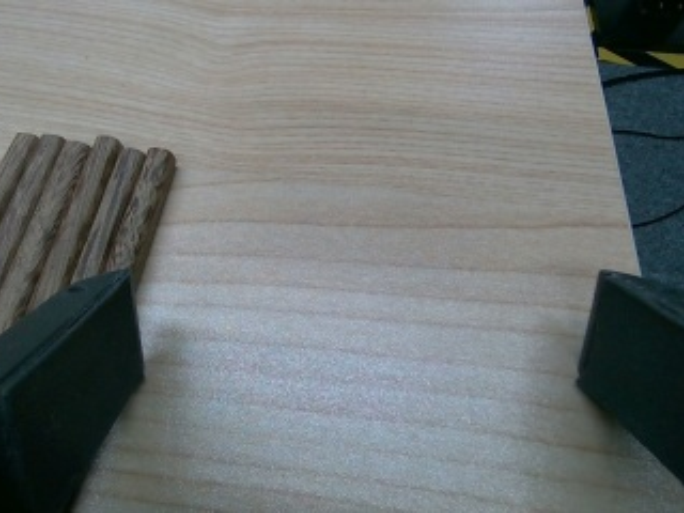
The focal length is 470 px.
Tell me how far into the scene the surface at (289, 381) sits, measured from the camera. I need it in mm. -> 95 mm.
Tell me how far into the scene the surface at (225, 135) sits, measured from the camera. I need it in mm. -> 125 mm.
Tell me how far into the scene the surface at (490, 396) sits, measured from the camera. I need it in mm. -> 96 mm.
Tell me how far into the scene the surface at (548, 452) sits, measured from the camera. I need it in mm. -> 91 mm.
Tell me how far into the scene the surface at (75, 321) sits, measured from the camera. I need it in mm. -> 65 mm.
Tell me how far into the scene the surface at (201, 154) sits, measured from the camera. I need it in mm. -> 121 mm.
